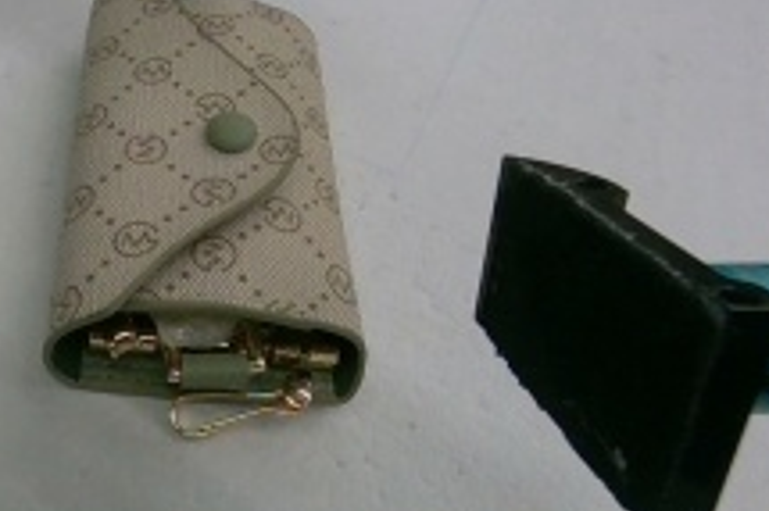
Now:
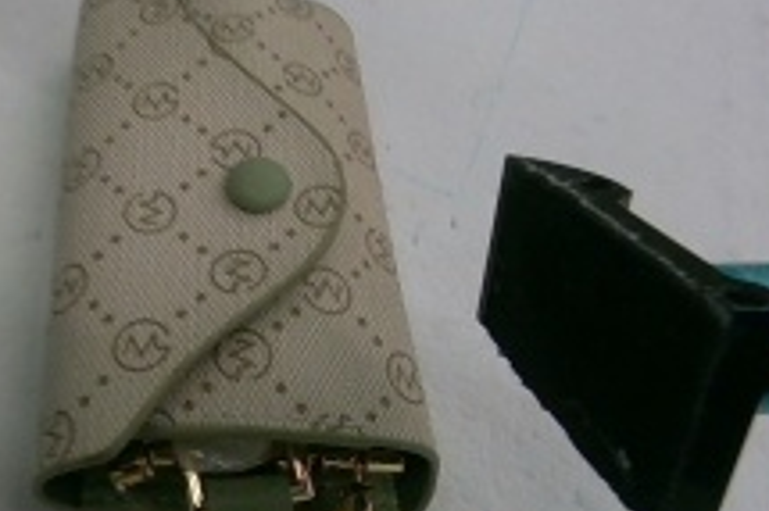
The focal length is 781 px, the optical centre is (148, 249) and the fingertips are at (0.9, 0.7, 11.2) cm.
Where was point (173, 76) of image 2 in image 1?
[168, 53]
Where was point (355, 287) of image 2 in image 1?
[305, 215]
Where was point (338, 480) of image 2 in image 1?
[286, 370]
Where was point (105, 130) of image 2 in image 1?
[111, 91]
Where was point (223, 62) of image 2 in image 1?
[208, 44]
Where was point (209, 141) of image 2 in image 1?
[194, 100]
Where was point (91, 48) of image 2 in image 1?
[101, 33]
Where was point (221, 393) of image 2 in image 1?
[196, 279]
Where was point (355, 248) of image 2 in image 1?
[307, 189]
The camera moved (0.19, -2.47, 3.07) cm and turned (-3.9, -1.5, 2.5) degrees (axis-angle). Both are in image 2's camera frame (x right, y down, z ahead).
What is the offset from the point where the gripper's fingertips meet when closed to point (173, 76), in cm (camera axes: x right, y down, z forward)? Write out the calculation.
Match in image 1: (168, 53)
Lens distortion: small
Corrected for the turn = (168, 53) rotated by (3.9, 1.5, -2.5) degrees = (179, -6)
Disparity in y = -6 - 76 = -82 px
Pixels from centre = -6 - 249 = -255 px
Depth = (focal length × move down - pixels from centre × move ahead) / disparity = (781 × (-2.47) - (-255) × 3.07) / (-82) = (-1929.07 - (-782.85)) / (-82) = -1146.22 / (-82) = 14.0 cm
Right of the camera = (x - centre x) × depth / focal length = (173 - 148) × 14.0 / 781 = 0.4 cm
Down from the camera = (y - centre y) × depth / focal length = (76 - 249) × 14.0 / 781 = -3.1 cm
Offset = (right, down, depth) - fingertips = (0.4, -3.1, 14.0) - (0.9, 0.7, 11.2) = (-0.5, -3.8, 2.8) cm
Would closing now pinch that exact spot? no
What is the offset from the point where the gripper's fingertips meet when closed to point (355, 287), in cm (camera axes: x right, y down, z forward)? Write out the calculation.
Match in image 1: (305, 215)
Lens distortion: small
Corrected for the turn = (305, 215) rotated by (3.9, 1.5, -2.5) degrees = (325, 154)
Disparity in y = 154 - 287 = -133 px
Pixels from centre = 154 - 249 = -95 px
Depth = (focal length × move down - pixels from centre × move ahead) / disparity = (781 × (-2.47) - (-95) × 3.07) / (-133) = (-1929.07 - (-291.65)) / (-133) = -1637.42 / (-133) = 12.3 cm
Right of the camera = (x - centre x) × depth / focal length = (355 - 148) × 12.3 / 781 = 3.3 cm
Down from the camera = (y - centre y) × depth / focal length = (287 - 249) × 12.3 / 781 = 0.6 cm
Offset = (right, down, depth) - fingertips = (3.3, 0.6, 12.3) - (0.9, 0.7, 11.2) = (2.4, -0.1, 1.1) cm
Would closing now pinch that exact spot? maybe
